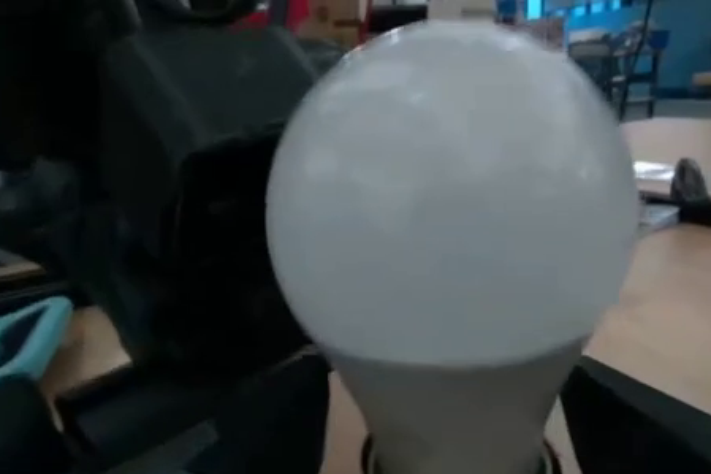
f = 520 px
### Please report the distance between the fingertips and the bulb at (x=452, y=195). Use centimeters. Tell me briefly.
roughly 5.7 centimeters

